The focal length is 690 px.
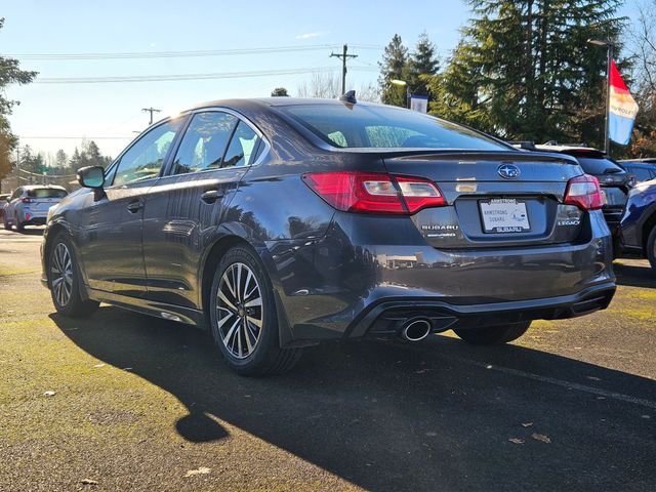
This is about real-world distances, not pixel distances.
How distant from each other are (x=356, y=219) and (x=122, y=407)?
1480 mm

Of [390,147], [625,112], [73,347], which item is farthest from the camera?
[625,112]

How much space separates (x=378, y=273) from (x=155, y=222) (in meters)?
1.91

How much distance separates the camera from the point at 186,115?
4754 mm

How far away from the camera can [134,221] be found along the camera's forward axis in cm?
475

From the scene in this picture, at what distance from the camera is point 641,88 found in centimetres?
3950

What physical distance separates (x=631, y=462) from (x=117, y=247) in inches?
142

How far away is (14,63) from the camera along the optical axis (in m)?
46.4

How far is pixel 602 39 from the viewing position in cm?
3703

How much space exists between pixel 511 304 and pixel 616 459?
91cm

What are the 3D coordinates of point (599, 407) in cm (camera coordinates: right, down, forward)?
(133, 79, 340)

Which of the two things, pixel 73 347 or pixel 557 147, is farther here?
pixel 557 147

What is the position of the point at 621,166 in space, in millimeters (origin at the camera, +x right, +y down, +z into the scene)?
(4497, -1216, 10570)

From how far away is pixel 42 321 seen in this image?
18.5ft

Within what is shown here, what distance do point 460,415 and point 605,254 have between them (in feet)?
4.27

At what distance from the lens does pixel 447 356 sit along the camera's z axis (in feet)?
14.6

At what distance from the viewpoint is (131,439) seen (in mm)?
2977

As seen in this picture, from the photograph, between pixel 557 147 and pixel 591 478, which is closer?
pixel 591 478

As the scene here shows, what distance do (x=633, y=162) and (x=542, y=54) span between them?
28.9 m

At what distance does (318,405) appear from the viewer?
134 inches

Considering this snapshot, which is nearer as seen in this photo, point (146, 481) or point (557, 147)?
point (146, 481)

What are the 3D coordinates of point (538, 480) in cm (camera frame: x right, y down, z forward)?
(78, 86, 255)

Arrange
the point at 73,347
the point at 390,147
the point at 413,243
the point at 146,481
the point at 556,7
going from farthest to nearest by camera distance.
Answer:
the point at 556,7, the point at 73,347, the point at 390,147, the point at 413,243, the point at 146,481
